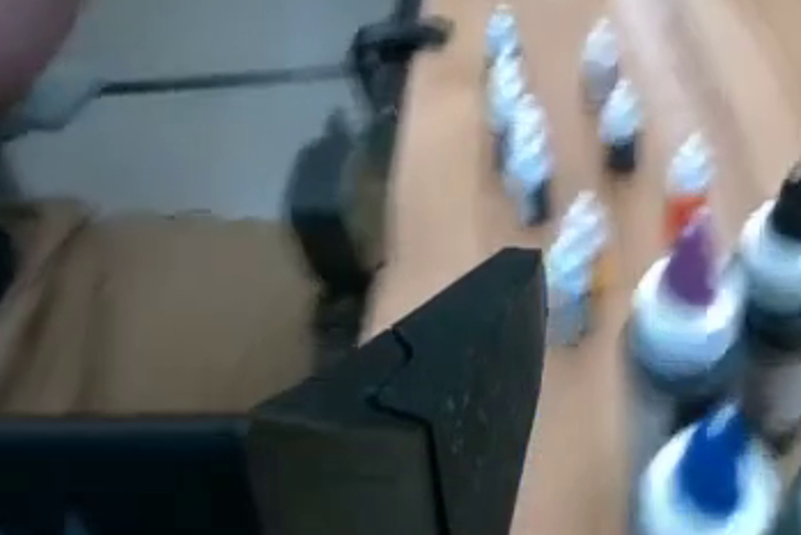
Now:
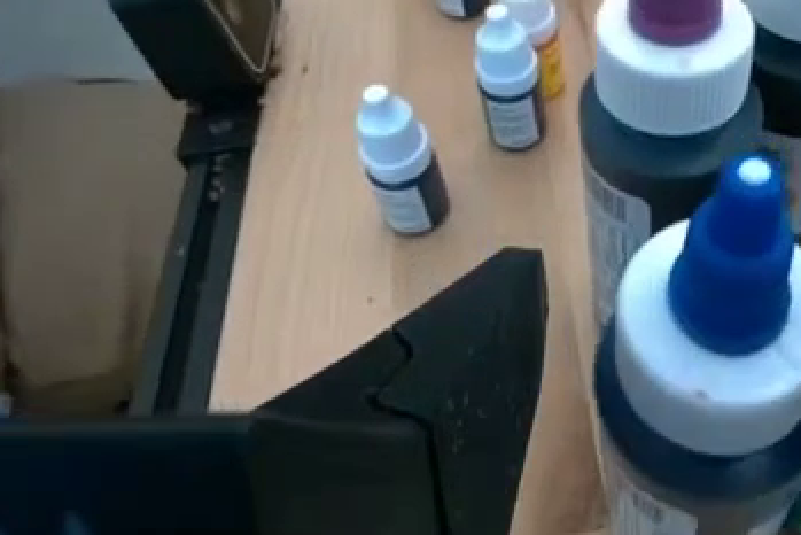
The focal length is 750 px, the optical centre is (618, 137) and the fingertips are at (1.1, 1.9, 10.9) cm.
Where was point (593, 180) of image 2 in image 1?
[629, 389]
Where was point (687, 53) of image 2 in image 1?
[691, 323]
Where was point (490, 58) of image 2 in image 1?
[557, 273]
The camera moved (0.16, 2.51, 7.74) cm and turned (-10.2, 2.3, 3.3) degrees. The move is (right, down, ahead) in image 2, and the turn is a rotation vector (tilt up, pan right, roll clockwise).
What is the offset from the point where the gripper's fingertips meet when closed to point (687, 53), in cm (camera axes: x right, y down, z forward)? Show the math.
Match in image 1: (691, 323)
Lens distortion: small
Corrected for the turn = (691, 323) rotated by (10.2, -2.3, -3.3) degrees = (666, 182)
Shift in y = 182 - 53 = 129 px
Pixels from centre = 182 - 137 = 45 px
Depth = (focal length * move down - pixels from centre * move ahead) / shift = (750 * 2.51 - 45 * 7.74) / 129 = (1882.5 - 348.3) / 129 = 1534.2 / 129 = 11.9 cm
Right of the camera = (x - centre x) * depth / focal length = (687 - 618) * 11.9 / 750 = 1.1 cm
Down from the camera = (y - centre y) * depth / focal length = (53 - 137) * 11.9 / 750 = -1.3 cm
From the fingertips = (right, down, depth) - fingertips = (1.1, -1.3, 11.9) - (1.1, 1.9, 10.9) = (0.0, -3.2, 1.0) cm
Would closing now pinch that exact spot? no
